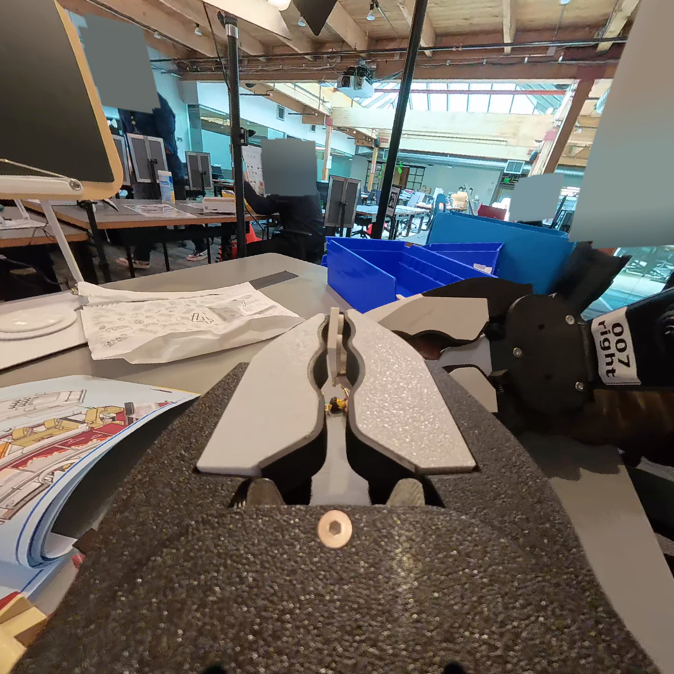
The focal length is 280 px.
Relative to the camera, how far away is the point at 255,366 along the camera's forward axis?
3.67 inches

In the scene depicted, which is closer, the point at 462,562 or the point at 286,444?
the point at 462,562

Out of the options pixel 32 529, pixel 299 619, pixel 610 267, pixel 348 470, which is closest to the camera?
pixel 299 619

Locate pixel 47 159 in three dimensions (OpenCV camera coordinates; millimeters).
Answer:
(-357, -220, 349)

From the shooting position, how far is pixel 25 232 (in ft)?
3.828

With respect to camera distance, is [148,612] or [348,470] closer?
[148,612]

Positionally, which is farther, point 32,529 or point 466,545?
point 32,529

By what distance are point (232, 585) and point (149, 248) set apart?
3515 millimetres

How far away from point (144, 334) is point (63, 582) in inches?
8.73

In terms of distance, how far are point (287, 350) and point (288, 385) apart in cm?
1.8

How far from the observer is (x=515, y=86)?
4.943 metres

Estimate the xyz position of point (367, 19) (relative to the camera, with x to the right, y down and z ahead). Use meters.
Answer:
(0.460, -4.813, 4.282)

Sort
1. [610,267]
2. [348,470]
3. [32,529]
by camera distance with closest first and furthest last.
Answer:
[32,529], [348,470], [610,267]

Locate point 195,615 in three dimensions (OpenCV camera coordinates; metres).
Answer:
(-0.020, 0.040, 0.040)

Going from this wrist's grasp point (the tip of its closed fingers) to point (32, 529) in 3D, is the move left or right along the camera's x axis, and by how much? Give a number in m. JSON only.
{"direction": "left", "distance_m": 0.150}

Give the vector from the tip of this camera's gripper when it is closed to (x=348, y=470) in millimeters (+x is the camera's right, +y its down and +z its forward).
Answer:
(10, 122, 94)

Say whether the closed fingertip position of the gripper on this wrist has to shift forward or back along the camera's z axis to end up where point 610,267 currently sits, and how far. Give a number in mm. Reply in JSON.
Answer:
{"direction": "forward", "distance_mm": 549}

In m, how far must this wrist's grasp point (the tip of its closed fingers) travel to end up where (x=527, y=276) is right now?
0.891

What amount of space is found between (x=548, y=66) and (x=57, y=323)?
6.572m

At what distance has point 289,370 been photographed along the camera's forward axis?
91 millimetres

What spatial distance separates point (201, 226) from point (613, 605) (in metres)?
2.281

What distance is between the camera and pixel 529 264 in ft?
2.647

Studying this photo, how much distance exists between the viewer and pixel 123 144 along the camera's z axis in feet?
6.586

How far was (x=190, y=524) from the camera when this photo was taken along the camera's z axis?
0.176 ft

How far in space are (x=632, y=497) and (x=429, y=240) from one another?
833 millimetres

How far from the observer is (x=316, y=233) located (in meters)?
2.230

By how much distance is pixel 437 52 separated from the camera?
15.737 ft
